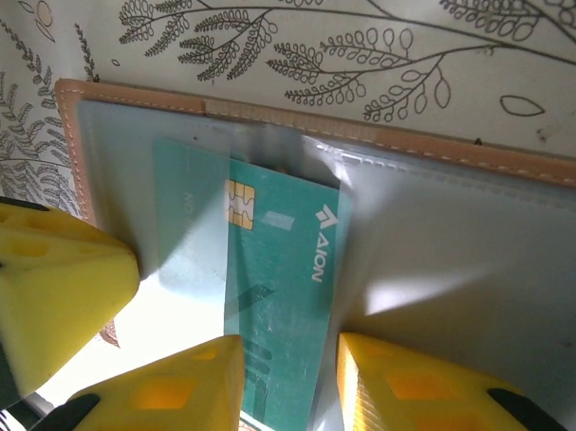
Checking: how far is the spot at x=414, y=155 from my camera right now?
0.071 m
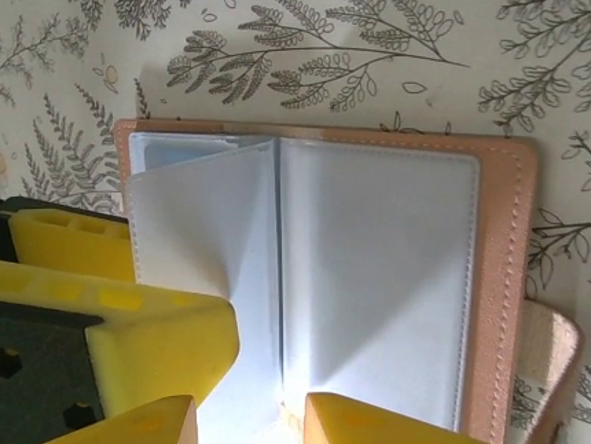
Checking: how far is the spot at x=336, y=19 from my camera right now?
0.156 m
